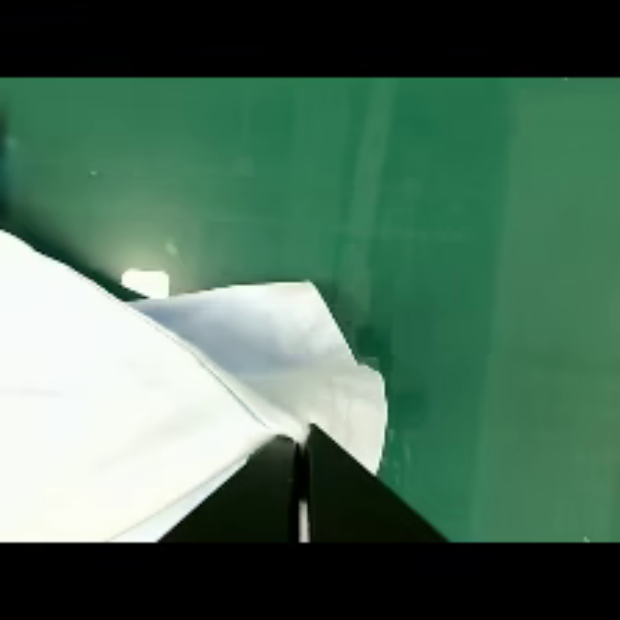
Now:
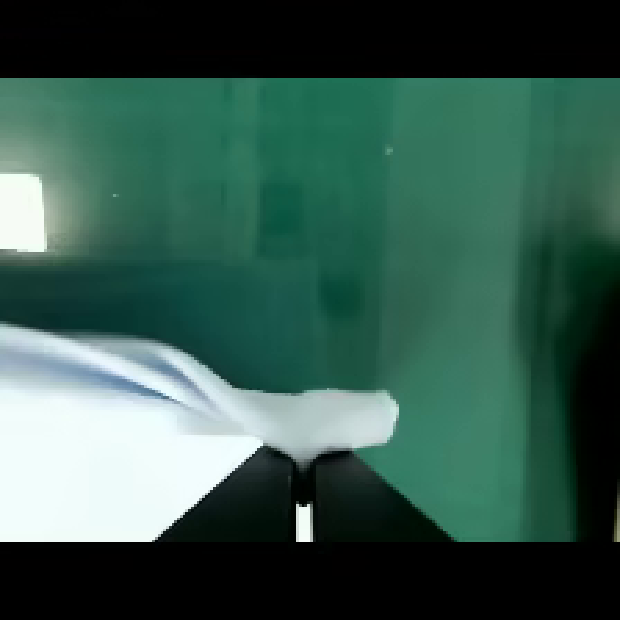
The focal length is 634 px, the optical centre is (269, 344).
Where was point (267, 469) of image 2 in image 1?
on the gripper
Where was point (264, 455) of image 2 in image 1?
on the gripper
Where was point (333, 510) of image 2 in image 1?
on the gripper
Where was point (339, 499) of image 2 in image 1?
on the gripper
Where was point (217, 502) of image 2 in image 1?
on the gripper
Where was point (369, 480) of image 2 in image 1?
on the gripper
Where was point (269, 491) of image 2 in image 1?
on the gripper
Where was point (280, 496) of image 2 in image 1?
on the gripper
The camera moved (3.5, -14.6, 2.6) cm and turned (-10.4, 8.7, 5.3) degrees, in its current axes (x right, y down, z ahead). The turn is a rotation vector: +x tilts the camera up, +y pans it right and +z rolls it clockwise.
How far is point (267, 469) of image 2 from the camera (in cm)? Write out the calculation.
In image 1: it moves with the camera, so can't triangulate
Estimated depth ≈ 13.5 cm
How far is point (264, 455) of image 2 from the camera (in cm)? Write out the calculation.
In image 1: it moves with the camera, so can't triangulate
Estimated depth ≈ 14.3 cm
